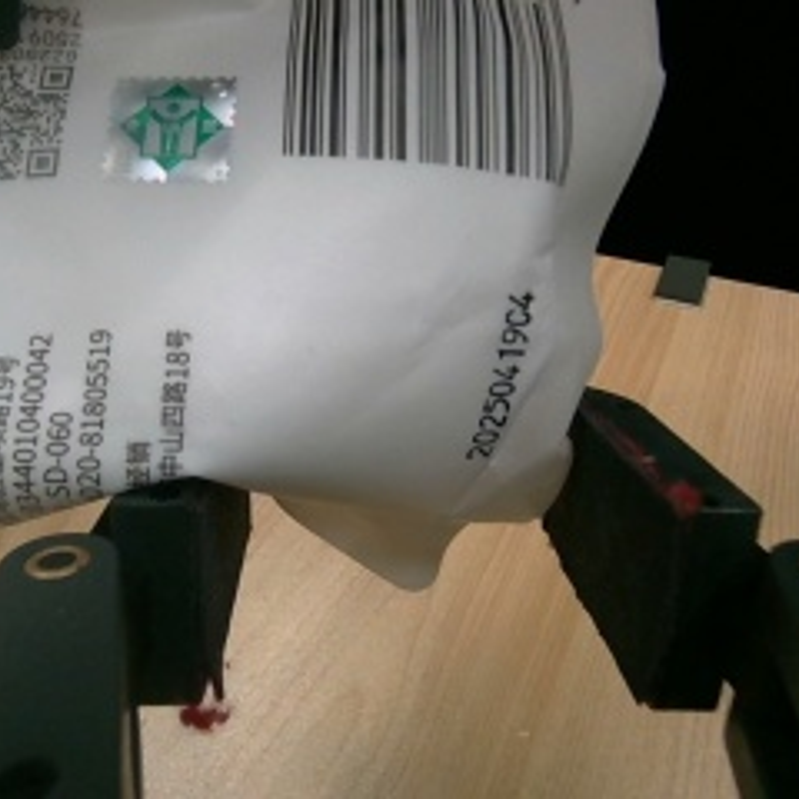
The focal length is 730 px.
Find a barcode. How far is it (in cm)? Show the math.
Location: (424, 78)
Edge pixels: (287, 91), (567, 91)
Span in pixels = 567 - 287 = 280 px
Real span ≈ 2.7 cm
Depth = focal length * real span / span in pixels = 730 * 2.7 / 280 = 7.0 cm
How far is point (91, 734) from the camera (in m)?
0.045
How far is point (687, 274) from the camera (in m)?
0.346
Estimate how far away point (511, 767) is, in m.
0.164
